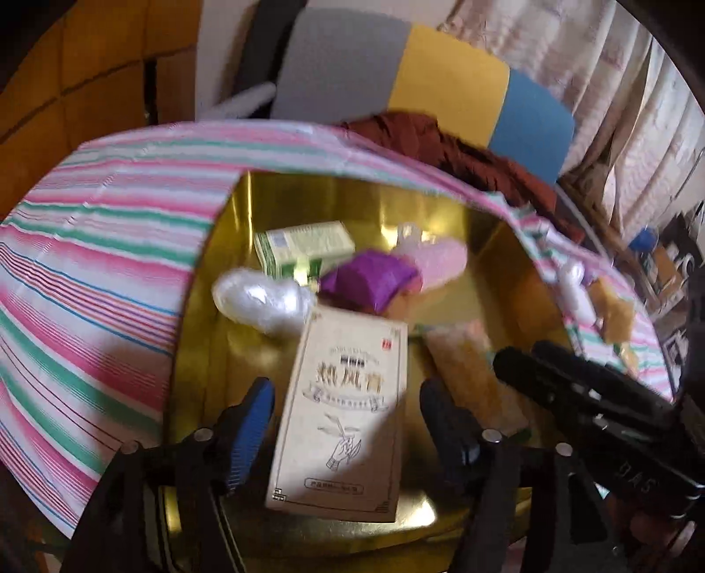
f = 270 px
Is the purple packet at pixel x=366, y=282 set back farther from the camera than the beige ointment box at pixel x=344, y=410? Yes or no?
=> Yes
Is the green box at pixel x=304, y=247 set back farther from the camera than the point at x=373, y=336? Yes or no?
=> Yes
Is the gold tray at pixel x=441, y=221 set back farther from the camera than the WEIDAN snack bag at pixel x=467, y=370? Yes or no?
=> Yes
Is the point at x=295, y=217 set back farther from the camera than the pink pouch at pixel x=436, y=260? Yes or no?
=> Yes
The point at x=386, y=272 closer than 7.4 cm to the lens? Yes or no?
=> No
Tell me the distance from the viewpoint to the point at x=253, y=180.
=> The distance from the camera to the point at x=253, y=180 is 201 mm.
